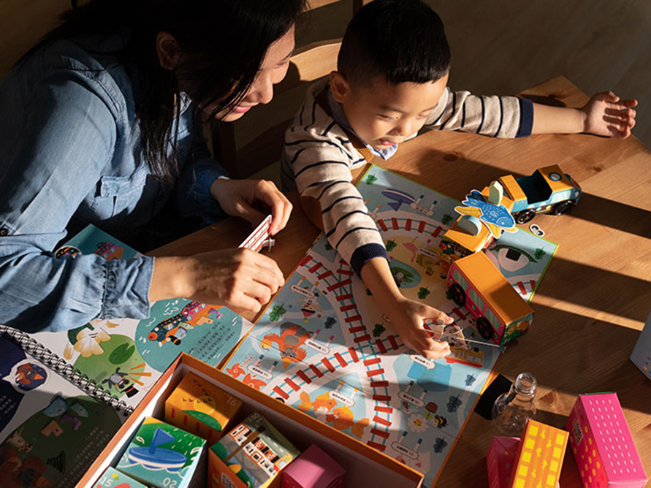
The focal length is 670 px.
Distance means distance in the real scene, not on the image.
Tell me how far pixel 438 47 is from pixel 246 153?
520mm

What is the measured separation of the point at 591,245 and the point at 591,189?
149 mm

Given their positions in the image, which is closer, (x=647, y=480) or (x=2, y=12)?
(x=647, y=480)

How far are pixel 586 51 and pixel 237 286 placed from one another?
2.43m

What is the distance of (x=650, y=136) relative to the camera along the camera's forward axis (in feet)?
8.74

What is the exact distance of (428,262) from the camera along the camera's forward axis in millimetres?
1166

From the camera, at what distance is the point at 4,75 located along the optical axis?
97.8 inches

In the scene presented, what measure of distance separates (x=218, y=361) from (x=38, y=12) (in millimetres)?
2375

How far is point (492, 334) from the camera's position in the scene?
1.05 meters

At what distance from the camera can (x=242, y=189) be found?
47.6 inches

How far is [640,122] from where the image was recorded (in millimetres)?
2692

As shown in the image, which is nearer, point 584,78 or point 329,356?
point 329,356

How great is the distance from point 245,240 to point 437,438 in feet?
1.38

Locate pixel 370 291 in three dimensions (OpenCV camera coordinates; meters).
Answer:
(0.07, 0.08, 1.12)

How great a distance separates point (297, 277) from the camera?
1.13 m

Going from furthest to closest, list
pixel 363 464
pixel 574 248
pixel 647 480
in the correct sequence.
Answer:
1. pixel 574 248
2. pixel 647 480
3. pixel 363 464

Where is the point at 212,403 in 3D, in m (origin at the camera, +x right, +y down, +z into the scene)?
(-0.14, 0.19, 0.80)

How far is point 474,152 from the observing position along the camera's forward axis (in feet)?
4.49

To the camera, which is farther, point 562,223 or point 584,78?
point 584,78

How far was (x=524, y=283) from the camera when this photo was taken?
1.15 meters

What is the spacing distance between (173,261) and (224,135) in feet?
1.70

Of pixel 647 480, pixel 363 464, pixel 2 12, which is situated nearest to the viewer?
pixel 363 464

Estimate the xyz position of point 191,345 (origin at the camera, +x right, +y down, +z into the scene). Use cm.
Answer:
(-20, 15, 102)
